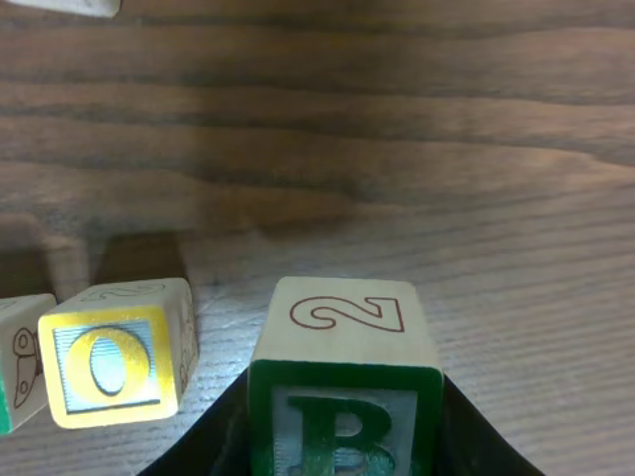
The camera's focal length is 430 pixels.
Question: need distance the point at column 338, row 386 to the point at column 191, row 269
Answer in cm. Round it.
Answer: 8 cm

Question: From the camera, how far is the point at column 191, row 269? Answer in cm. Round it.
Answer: 14 cm

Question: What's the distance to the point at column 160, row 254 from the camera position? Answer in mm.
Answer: 134 mm

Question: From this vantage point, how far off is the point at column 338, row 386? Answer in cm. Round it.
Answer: 7 cm

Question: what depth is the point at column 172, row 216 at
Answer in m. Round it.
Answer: 0.13 m

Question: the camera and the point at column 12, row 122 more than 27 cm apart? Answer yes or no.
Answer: no

